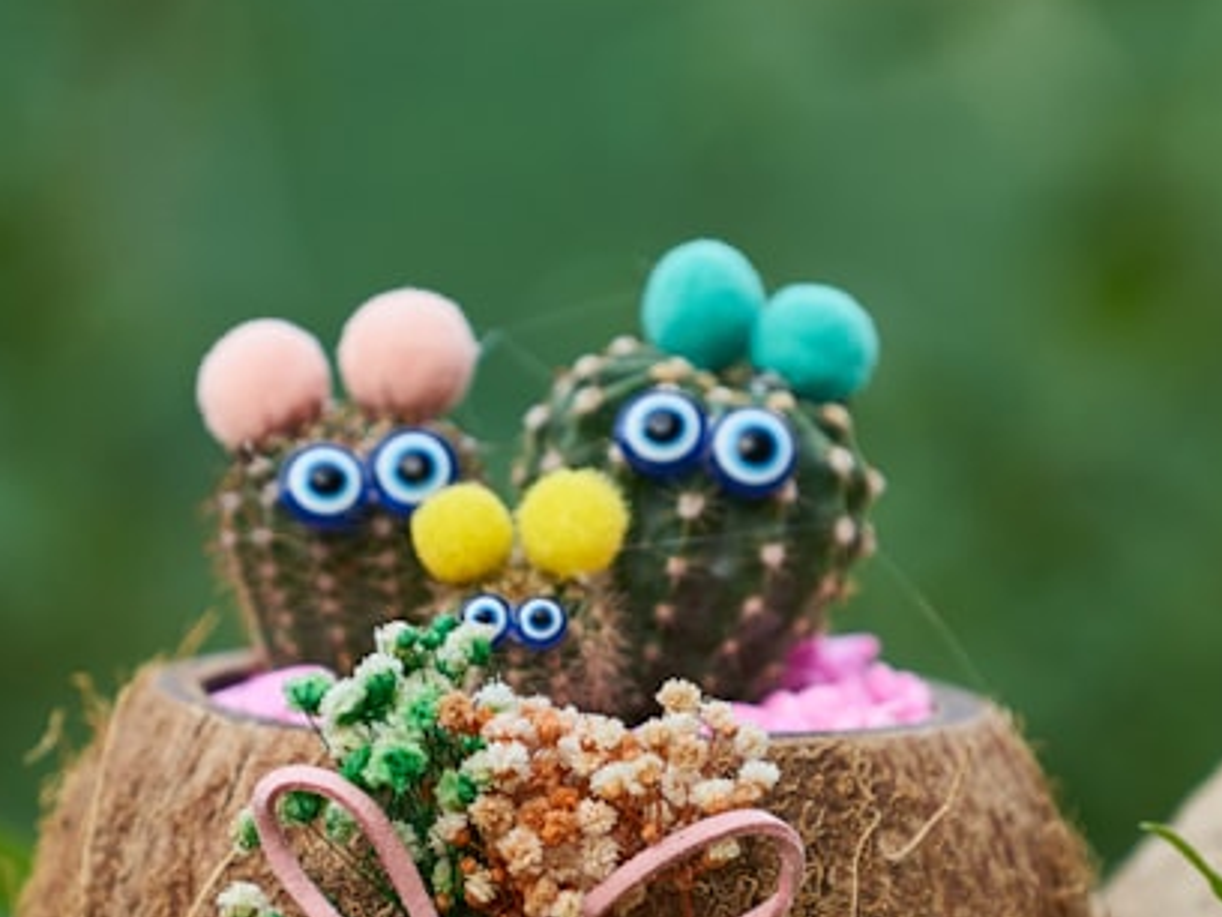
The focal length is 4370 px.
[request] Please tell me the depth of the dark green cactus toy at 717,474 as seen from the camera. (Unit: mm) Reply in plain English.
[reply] The range from the camera to the dark green cactus toy at 717,474 is 512mm.
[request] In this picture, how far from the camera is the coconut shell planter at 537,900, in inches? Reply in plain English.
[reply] In camera coordinates, the coconut shell planter at 537,900 has a depth of 19.0in.
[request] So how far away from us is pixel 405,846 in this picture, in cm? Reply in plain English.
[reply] In this image, the depth of pixel 405,846 is roughly 48.5cm.
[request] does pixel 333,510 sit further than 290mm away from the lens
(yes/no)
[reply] Yes.
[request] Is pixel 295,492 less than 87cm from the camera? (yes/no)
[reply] Yes.
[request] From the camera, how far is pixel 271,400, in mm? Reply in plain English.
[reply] In this image, the depth of pixel 271,400 is roughly 533mm.
